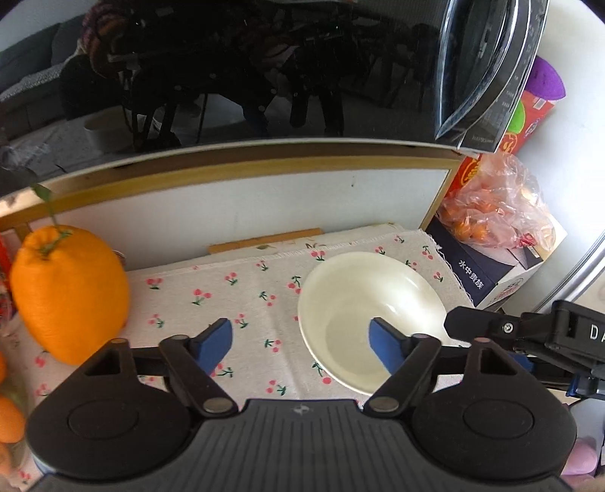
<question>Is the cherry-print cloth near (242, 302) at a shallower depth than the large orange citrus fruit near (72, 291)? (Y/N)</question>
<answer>N</answer>
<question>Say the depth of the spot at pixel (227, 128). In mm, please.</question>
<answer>138 millimetres</answer>
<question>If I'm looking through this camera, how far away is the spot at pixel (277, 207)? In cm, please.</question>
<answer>25.2 centimetres</answer>
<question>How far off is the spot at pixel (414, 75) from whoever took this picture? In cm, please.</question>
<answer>15.1 centimetres</answer>
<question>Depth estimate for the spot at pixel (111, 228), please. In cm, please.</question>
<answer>19.4 centimetres</answer>
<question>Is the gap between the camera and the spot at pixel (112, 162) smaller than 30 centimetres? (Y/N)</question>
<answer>Y</answer>
